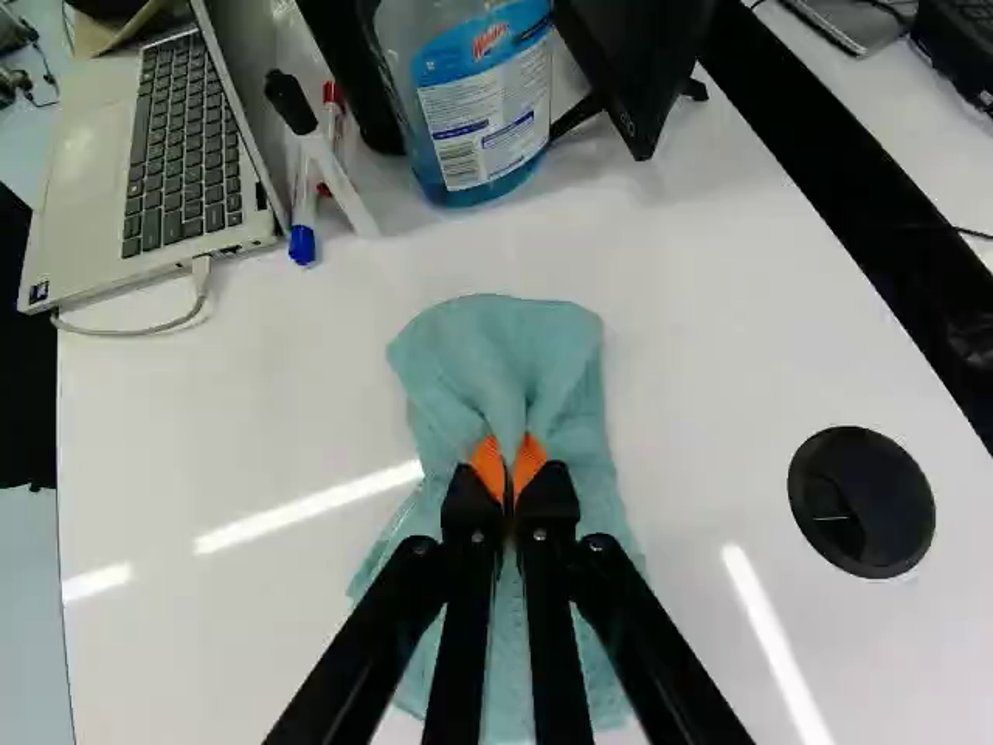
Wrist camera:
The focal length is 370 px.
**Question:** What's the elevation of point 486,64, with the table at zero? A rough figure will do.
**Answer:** Its height is 4 inches.

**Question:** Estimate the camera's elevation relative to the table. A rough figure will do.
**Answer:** The camera is at 10 inches.

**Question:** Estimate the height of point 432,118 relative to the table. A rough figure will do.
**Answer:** Its height is 3 inches.

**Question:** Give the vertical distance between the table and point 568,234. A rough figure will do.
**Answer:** Its height is 0 inches.

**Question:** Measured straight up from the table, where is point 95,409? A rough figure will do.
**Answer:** Its height is 0 inches.

